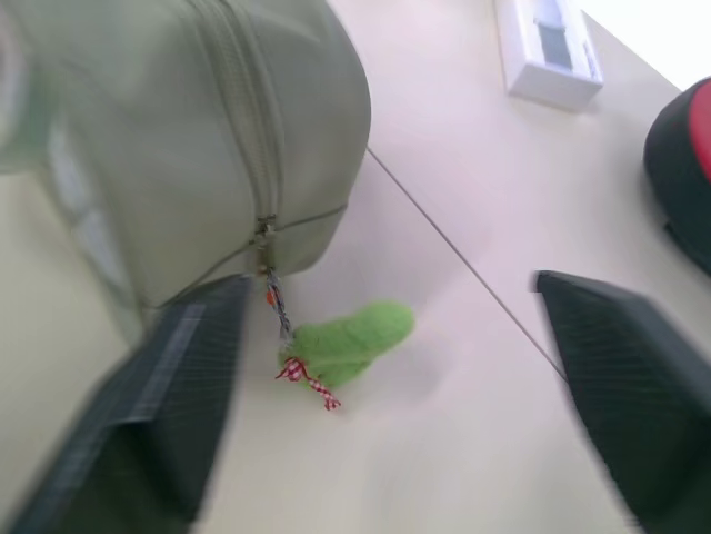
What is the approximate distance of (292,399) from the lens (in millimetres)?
205

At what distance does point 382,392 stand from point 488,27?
0.406 metres

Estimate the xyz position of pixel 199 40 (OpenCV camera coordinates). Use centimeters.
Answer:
(-4.2, -6.3, 12.2)

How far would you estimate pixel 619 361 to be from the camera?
0.071 meters

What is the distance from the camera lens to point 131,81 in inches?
4.57

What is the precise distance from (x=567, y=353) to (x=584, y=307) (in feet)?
0.040

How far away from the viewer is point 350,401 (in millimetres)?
215

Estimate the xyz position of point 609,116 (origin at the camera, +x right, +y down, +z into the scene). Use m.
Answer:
(0.254, -0.147, 0.425)

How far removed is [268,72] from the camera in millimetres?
135

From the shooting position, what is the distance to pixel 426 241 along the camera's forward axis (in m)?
0.291

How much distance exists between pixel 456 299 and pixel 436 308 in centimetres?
1.7

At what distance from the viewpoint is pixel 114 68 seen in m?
0.114

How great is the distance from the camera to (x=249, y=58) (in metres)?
0.130

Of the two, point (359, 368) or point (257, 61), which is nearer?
point (257, 61)

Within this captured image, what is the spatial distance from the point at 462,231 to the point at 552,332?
0.214m

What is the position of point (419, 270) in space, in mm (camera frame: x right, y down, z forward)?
(44, 3, 277)

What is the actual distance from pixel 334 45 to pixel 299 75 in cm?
2.2

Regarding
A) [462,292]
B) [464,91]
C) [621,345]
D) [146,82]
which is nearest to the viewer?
[621,345]

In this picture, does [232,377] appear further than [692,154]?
No

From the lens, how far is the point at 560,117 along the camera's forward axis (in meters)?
0.407

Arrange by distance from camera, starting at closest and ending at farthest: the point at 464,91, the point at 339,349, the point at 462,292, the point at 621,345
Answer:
the point at 621,345 → the point at 339,349 → the point at 462,292 → the point at 464,91

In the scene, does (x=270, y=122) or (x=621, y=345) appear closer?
(x=621, y=345)

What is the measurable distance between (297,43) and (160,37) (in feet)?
0.141
